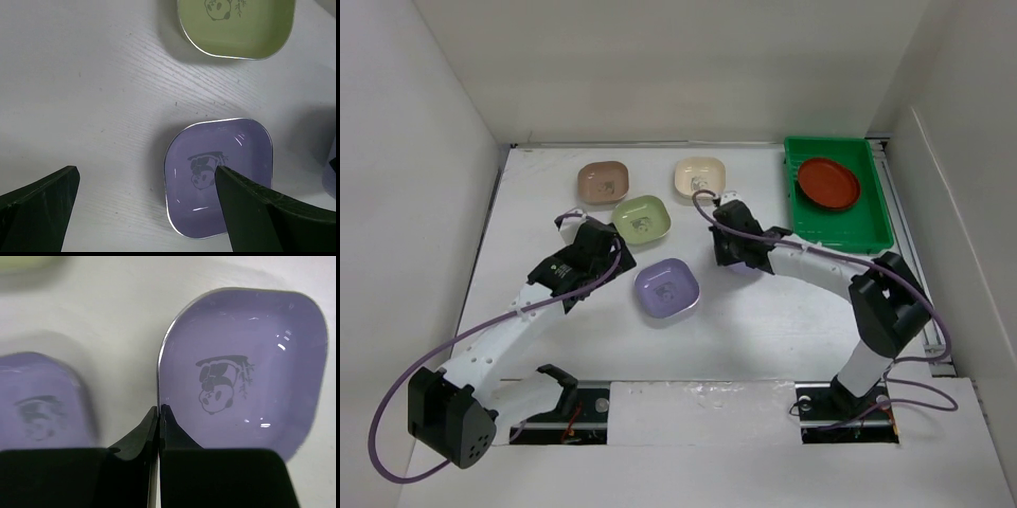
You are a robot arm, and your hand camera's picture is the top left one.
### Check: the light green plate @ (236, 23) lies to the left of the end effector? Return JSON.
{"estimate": false}

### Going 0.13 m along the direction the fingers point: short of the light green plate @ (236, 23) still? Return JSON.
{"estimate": true}

